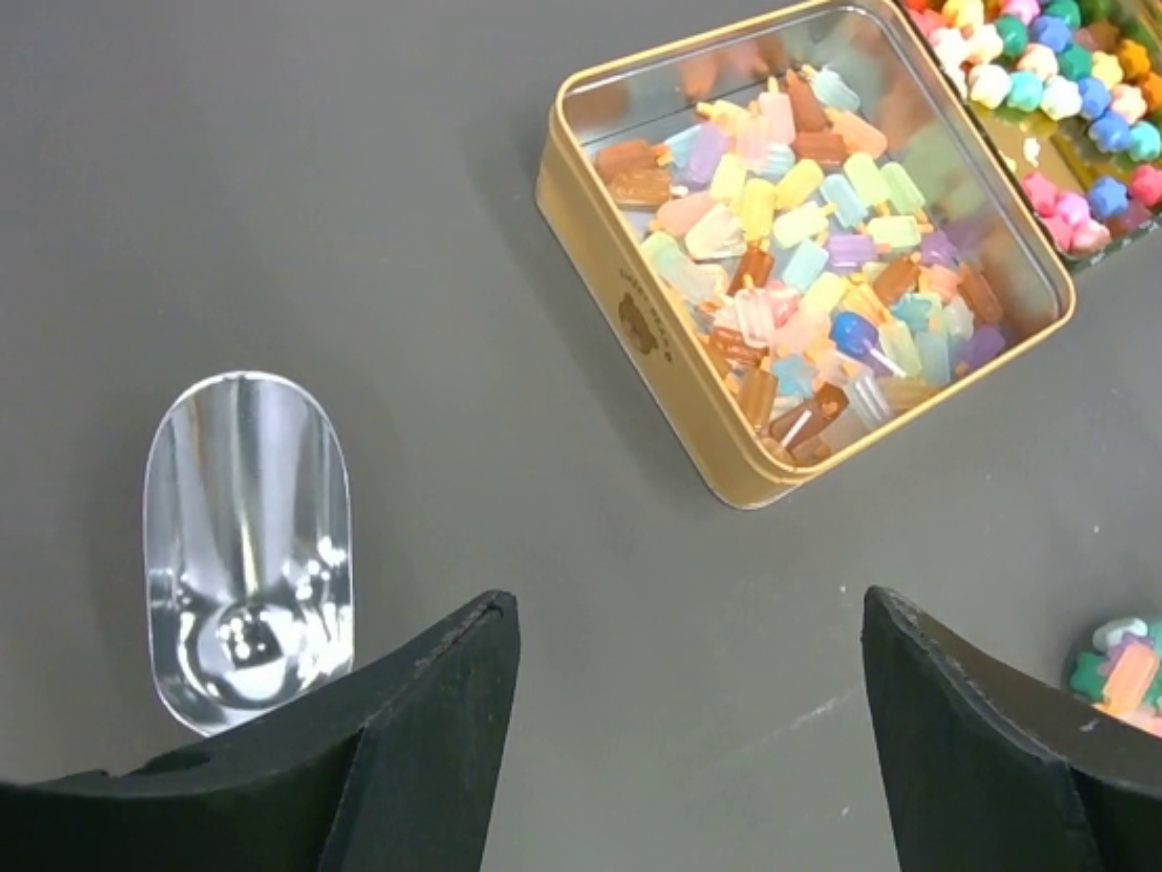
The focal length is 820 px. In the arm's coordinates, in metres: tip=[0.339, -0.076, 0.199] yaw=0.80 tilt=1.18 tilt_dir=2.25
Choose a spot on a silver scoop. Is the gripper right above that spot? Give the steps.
Silver scoop: at (248, 577)
Going straight down, the gripper lands at: (560, 684)
Error right in the image ~ -0.106 m
Error up in the image ~ 0.028 m
Image right, in the arm's axes = (cos(yaw), sin(yaw)) = (cos(0.80), sin(0.80)) = (0.697, 0.717)
Image up, in the arm's axes = (-sin(yaw), cos(yaw)) = (-0.717, 0.697)
Move = error right * image right + error up * image up = -0.106 * (0.697, 0.717) + 0.028 * (-0.717, 0.697) = (-0.094, -0.056) m
Goal = tip + move = (0.339, -0.076) + (-0.094, -0.056) = (0.245, -0.132) m
Distance to move = sqrt((-0.094)**2 + (-0.056)**2) = 0.109 m
Lined up (within 0.02 m)? 0.109 >= 0.02, so no
